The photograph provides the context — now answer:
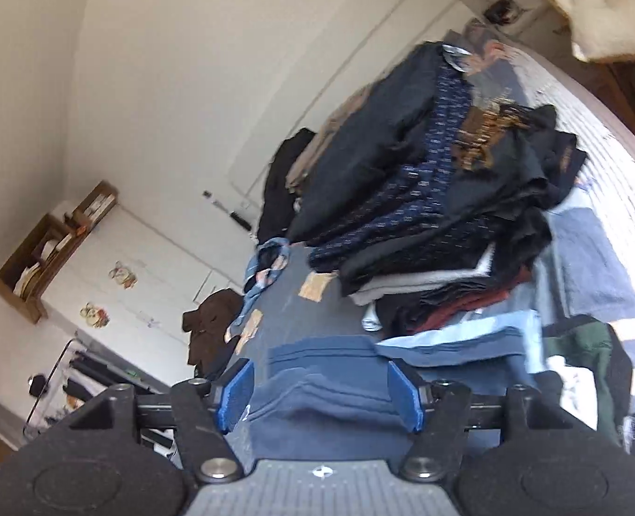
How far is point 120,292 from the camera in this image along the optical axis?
8.466 ft

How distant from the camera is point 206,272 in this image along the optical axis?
3122mm

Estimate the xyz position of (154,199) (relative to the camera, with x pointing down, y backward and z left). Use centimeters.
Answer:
(-50.9, -266.6, 135.8)

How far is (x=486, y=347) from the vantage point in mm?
173

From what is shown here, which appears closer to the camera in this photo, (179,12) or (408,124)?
(408,124)

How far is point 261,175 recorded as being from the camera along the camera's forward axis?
6.858 ft

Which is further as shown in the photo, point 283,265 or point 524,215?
point 283,265

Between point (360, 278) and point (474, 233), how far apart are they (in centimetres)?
14.2

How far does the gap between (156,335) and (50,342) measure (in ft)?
3.616

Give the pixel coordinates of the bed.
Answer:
(629,193)

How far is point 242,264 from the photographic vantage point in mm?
2948

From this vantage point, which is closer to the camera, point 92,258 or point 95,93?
point 95,93

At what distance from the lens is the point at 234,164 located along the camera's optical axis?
211.3 cm

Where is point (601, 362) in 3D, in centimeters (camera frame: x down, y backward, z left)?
(5.9, -15.0, -17.1)

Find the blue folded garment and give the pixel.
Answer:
(325,404)

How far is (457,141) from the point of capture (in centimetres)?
36.9

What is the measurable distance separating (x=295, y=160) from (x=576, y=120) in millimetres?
1244

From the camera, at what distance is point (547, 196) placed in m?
0.310

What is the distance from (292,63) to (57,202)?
2641mm
